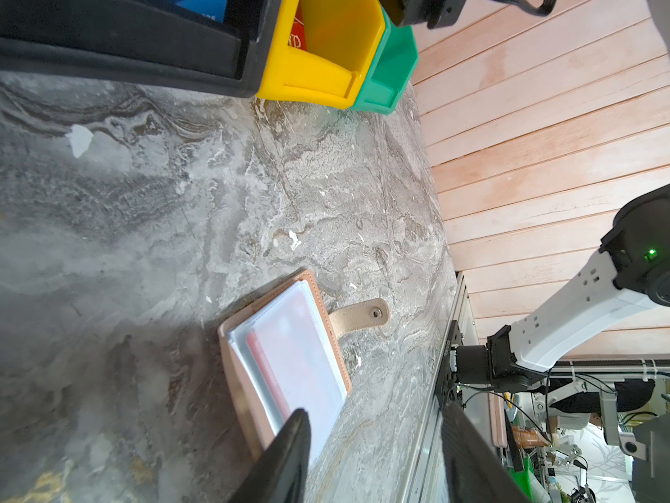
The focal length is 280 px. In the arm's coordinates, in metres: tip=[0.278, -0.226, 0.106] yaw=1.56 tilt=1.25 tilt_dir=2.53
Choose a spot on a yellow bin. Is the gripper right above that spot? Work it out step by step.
Yellow bin: pixel (321, 76)
Where the gripper would land: (205, 417)
Offset right in the image ~ 0.004 m
Offset up in the image ~ 0.204 m
Image right, in the arm's axes = (cos(yaw), sin(yaw)) = (cos(1.56), sin(1.56)) = (0.011, 1.000)
Image up, in the arm's axes = (-sin(yaw), cos(yaw)) = (-1.000, 0.011)
Move = offset right * image right + offset up * image up = 0.004 * (0.011, 1.000) + 0.204 * (-1.000, 0.011) = (-0.204, 0.006) m
Target = tip + move = (0.278, -0.226) + (-0.204, 0.006) = (0.074, -0.220) m
Distance to move = sqrt((-0.204)**2 + 0.006**2) = 0.204 m
Lined up (within 0.02 m)? 0.204 >= 0.02, so no
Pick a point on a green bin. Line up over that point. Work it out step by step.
Green bin: pixel (393, 63)
Where the gripper would land: (205, 417)
Offset right in the image ~ 0.106 m
Offset up in the image ~ 0.346 m
Image right, in the arm's axes = (cos(yaw), sin(yaw)) = (cos(1.56), sin(1.56)) = (0.011, 1.000)
Image up, in the arm's axes = (-sin(yaw), cos(yaw)) = (-1.000, 0.011)
Move = offset right * image right + offset up * image up = 0.106 * (0.011, 1.000) + 0.346 * (-1.000, 0.011) = (-0.345, 0.110) m
Target = tip + move = (0.278, -0.226) + (-0.345, 0.110) = (-0.067, -0.116) m
Distance to move = sqrt((-0.345)**2 + 0.110**2) = 0.362 m
Lined up before the move (within 0.02 m)? 0.362 >= 0.02, so no
